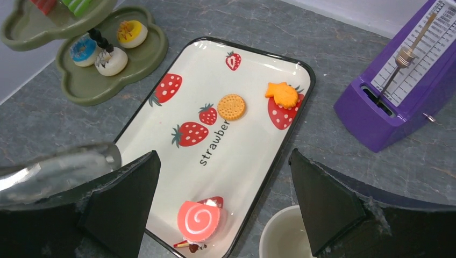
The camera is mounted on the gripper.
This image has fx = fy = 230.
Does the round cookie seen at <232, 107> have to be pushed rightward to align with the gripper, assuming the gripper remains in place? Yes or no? No.
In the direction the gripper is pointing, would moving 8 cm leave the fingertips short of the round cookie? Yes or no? Yes.
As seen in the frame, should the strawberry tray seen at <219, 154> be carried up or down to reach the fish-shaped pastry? up
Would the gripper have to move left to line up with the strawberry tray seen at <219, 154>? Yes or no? Yes.
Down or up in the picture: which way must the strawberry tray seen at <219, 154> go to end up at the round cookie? up
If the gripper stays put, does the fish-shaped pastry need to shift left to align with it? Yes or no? Yes.
